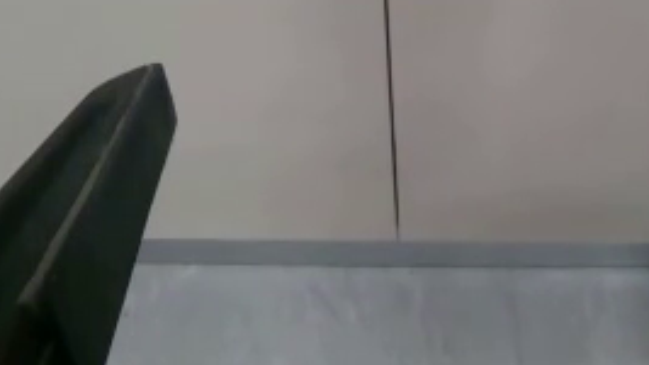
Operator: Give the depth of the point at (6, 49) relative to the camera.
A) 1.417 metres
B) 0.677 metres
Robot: B
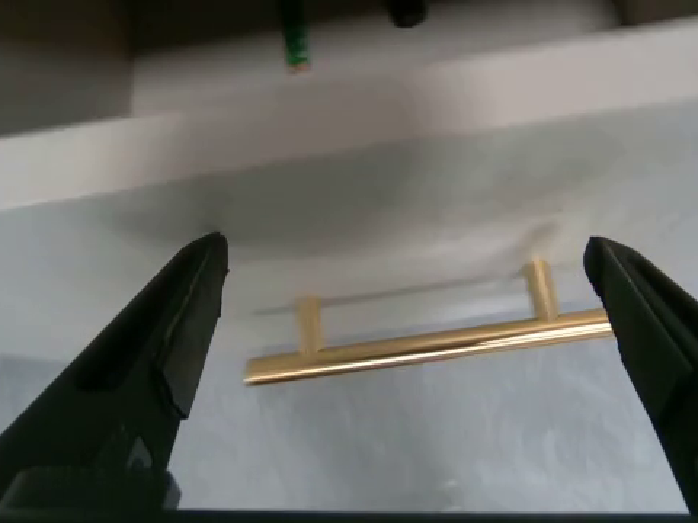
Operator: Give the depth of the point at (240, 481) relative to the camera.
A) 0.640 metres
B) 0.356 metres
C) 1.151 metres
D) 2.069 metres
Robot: A
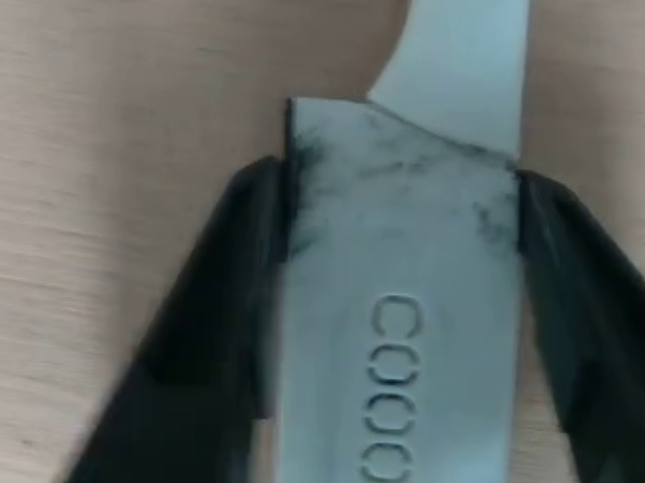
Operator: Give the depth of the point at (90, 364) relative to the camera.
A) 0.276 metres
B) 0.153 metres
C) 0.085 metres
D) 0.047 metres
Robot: B
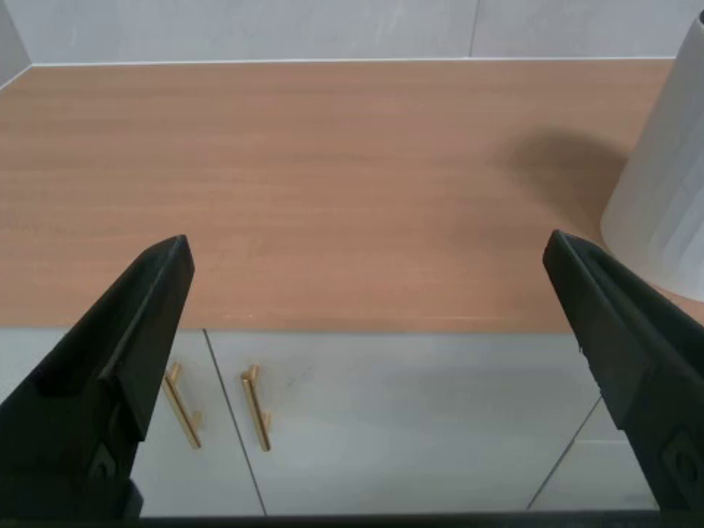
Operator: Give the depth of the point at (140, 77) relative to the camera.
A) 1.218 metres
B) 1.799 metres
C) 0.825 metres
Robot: C
